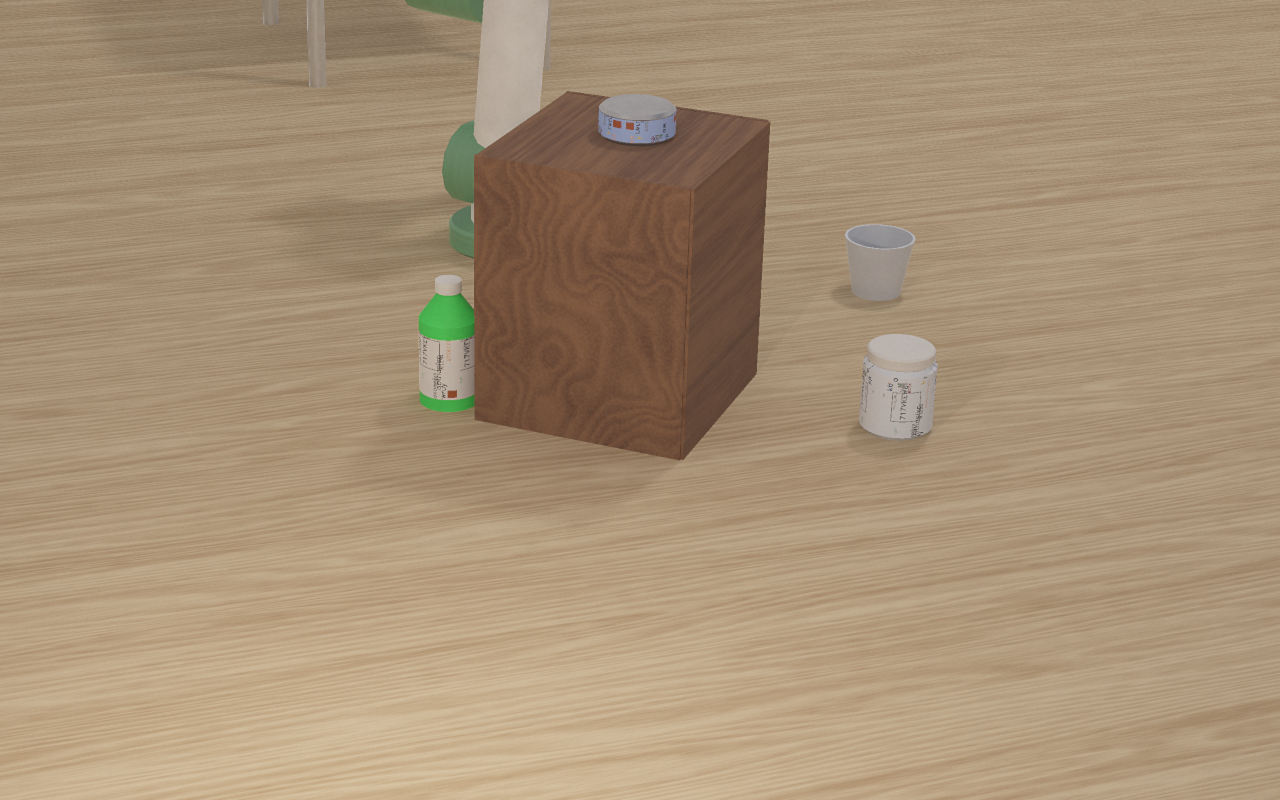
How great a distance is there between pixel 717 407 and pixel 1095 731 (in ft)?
2.294

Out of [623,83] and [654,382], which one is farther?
[623,83]

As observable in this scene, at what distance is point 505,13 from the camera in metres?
2.922

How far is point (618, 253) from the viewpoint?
95.33 inches

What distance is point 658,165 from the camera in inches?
95.59

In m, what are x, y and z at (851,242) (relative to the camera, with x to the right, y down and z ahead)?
(0.269, -0.200, 2.902)

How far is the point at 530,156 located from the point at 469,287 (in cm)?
50.9

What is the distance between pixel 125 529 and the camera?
7.595ft

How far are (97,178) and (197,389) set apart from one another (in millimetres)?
754

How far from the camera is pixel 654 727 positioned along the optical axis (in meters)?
2.013

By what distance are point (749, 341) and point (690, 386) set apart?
205 millimetres

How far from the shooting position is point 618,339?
2.462 metres

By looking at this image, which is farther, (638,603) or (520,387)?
(520,387)

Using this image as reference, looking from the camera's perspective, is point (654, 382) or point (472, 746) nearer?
point (472, 746)

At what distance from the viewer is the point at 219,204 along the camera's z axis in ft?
10.429

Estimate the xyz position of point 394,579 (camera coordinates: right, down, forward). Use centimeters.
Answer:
(-24.1, 17.6, 223.8)

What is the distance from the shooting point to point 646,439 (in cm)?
249.8
